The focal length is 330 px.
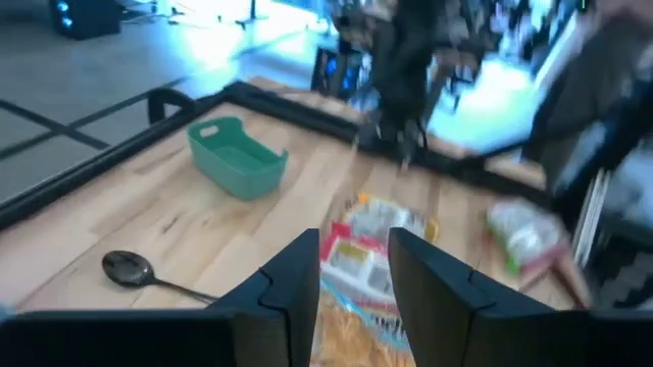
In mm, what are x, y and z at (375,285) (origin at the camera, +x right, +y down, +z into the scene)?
(47, 99, 330)

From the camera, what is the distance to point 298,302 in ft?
0.215

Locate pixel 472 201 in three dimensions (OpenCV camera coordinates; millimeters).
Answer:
(270, 27, 616)

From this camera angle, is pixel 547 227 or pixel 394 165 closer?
pixel 547 227

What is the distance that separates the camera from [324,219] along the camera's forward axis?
1.642ft

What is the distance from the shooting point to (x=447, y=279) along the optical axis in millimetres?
70

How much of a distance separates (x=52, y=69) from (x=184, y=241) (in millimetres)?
2953

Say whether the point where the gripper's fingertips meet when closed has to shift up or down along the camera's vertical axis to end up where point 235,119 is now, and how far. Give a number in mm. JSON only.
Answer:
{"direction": "up", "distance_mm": 135}

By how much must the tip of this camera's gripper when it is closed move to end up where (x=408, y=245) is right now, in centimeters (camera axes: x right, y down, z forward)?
(1.2, -0.3, -1.9)

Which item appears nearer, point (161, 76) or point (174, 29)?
point (161, 76)

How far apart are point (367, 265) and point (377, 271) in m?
0.011

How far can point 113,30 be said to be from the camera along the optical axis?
324.7cm

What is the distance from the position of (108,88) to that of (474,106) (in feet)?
10.566

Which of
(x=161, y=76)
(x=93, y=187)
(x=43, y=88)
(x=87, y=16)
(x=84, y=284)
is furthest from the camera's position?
(x=87, y=16)

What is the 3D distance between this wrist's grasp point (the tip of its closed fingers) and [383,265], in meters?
0.243

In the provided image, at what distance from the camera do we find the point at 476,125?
2.910m

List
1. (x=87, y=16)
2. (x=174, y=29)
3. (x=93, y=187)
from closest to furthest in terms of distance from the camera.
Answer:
(x=93, y=187) → (x=87, y=16) → (x=174, y=29)

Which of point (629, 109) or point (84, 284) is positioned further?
point (629, 109)

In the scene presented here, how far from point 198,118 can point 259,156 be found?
0.599 feet

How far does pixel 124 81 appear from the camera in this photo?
2.572 meters

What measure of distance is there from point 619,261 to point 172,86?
2.896 metres

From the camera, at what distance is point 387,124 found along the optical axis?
0.649 m

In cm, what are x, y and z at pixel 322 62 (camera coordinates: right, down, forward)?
(-4.4, -97.0, 258.1)

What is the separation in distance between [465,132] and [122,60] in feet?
9.862

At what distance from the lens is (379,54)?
0.388m

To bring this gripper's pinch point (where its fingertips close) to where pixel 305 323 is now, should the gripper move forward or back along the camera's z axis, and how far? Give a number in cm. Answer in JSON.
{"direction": "back", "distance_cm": 3.5}

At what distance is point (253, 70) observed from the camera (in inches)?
122.54
